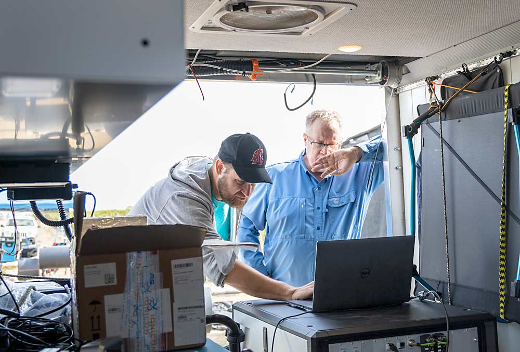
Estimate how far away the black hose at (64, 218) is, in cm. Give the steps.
Edges: (57, 200), (70, 240)
True span: about 15.7 cm
Apparent span = sqrt((70 - 57)^2 + (240 - 200)^2) = 42 px
Focal length: about 510 px
Distance = focal length * true span / apparent span = 510 * 15.7 / 42 = 190.6 cm
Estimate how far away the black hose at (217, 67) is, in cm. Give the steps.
Edges: (187, 69), (254, 66)
True span: about 33.3 cm
Apparent span = sqrt((254 - 187)^2 + (69 - 66)^2) = 67 px
Distance = focal length * true span / apparent span = 510 * 33.3 / 67 = 253.5 cm
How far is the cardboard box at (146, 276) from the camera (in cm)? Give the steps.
Edges: (138, 217), (138, 351)
True span: about 30.8 cm
Apparent span = 351 - 217 = 134 px
Distance = focal length * true span / apparent span = 510 * 30.8 / 134 = 117.2 cm
